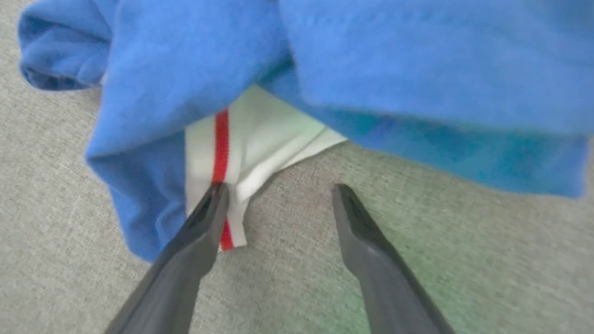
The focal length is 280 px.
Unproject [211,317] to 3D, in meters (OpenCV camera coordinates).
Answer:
(-0.030, 0.052, 0.096)

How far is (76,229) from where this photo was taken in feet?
0.341

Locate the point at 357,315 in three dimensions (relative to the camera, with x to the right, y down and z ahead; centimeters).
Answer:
(2.0, 5.0, 9.5)

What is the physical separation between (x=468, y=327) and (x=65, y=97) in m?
0.175

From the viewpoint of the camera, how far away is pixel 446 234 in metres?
0.099

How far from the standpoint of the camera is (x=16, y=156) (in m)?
0.105

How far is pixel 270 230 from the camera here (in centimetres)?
10.1

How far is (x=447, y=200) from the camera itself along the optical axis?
4.01 inches

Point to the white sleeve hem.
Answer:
(260,135)

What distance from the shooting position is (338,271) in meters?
0.098

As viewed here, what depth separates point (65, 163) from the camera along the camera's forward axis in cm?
10.6

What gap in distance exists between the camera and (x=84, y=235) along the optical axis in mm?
104

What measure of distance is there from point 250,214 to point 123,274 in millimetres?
53

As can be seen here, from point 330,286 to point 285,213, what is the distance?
2.9 centimetres

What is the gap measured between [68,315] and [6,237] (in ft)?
0.137
